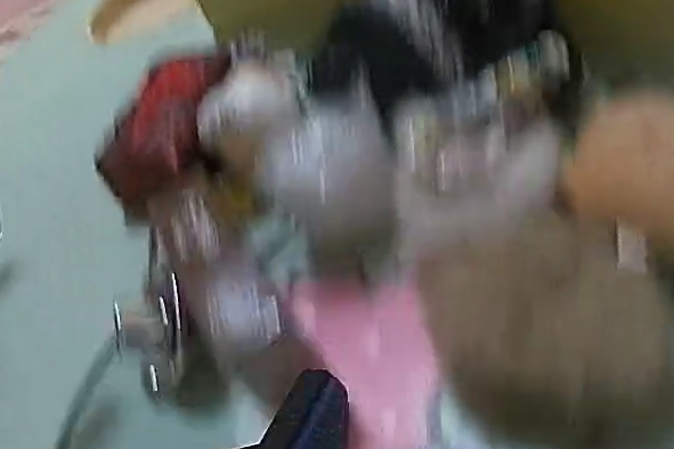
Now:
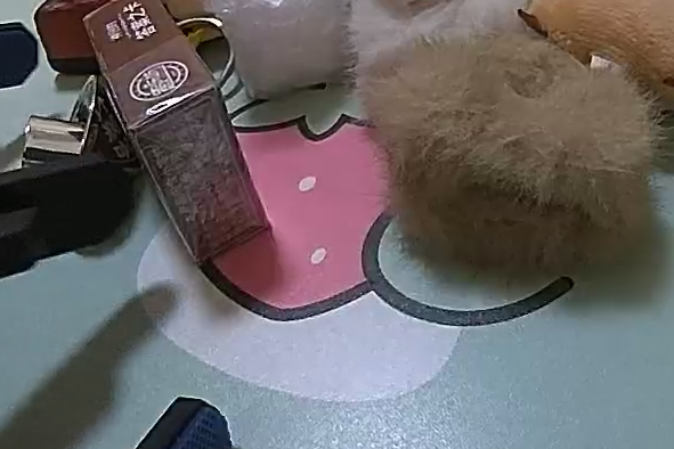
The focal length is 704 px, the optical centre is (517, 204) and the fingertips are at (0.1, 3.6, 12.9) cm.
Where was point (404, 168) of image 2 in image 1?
[455, 362]
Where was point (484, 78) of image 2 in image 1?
[518, 284]
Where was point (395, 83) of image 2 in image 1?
[435, 283]
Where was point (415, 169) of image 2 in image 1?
[465, 366]
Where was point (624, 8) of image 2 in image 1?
[646, 194]
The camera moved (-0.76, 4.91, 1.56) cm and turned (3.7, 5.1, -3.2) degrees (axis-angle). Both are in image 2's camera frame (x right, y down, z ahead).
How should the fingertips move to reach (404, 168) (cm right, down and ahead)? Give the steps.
Match in image 1: (455, 362)
Lens distortion: small
Without the rotation = (455, 362) rotated by (-3.7, -5.1, 3.2) degrees = (379, 407)
Shift in y = 407 - 168 = 239 px
Pixels from centre = 407 - 204 = 203 px
Depth = (focal length × move down - pixels from centre × move ahead) / shift = (704 × 4.91 - 203 × 1.56) / 239 = (3456.64 - 316.68) / 239 = 3139.96 / 239 = 13.1 cm
Right of the camera = (x - centre x) × depth / focal length = (404 - 517) × 13.1 / 704 = -2.1 cm
Down from the camera = (y - centre y) × depth / focal length = (168 - 204) × 13.1 / 704 = -0.7 cm
From the fingertips = (right, down, depth) - fingertips = (-2.1, -0.7, 13.1) - (0.1, 3.6, 12.9) = (-2.2, -4.3, 0.2) cm
Would closing now pinch that exact spot? no
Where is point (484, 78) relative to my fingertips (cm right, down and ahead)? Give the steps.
Match in image 1: (518, 284)
Lens distortion: small
Without the rotation = (518, 284) rotated by (-3.7, -5.1, 3.2) degrees = (449, 329)
Shift in y = 329 - 78 = 251 px
Pixels from centre = 329 - 204 = 125 px
Depth = (focal length × move down - pixels from centre × move ahead) / shift = (704 × 4.91 - 125 × 1.56) / 251 = (3456.64 - 195) / 251 = 3261.64 / 251 = 13.0 cm
Right of the camera = (x - centre x) × depth / focal length = (484 - 517) × 13.0 / 704 = -0.6 cm
Down from the camera = (y - centre y) × depth / focal length = (78 - 204) × 13.0 / 704 = -2.3 cm
From the fingertips = (right, down, depth) - fingertips = (-0.6, -2.3, 13.0) - (0.1, 3.6, 12.9) = (-0.7, -5.9, 0.1) cm
Would closing now pinch that exact spot? no
